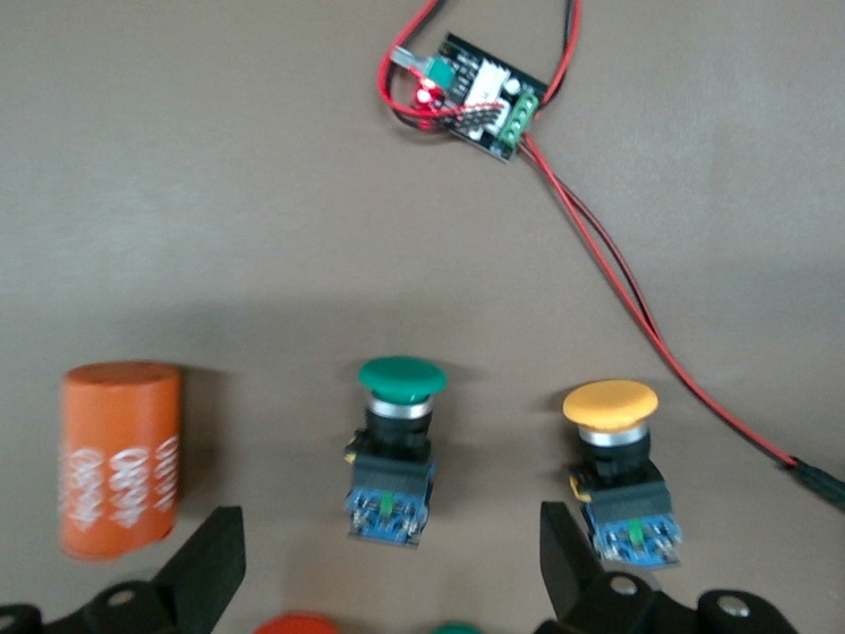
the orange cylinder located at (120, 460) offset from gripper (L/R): Left by 12.3 cm.
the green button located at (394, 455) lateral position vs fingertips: Left by 0.4 cm.
